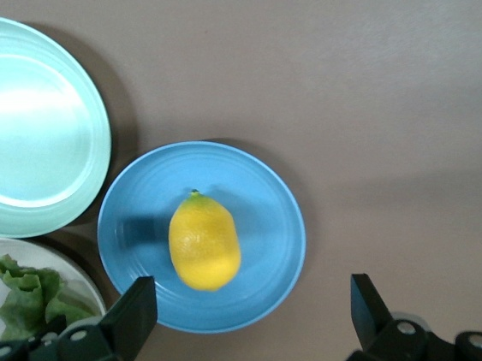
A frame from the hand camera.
For a robot that picked up the lemon, which way would it carry it to reach the wrinkled dark green lettuce leaf, left or right in the frame?
A. left
B. right
Answer:
A
Is the blue plate at (143,198) too far for the gripper's fingertips, given they can travel 5 inches at most?
A. No
B. Yes
Answer:
B
Toward the wrinkled dark green lettuce leaf in the image: is the blue plate at (143,198) moved up or down?
A. up
B. down
Answer:
B
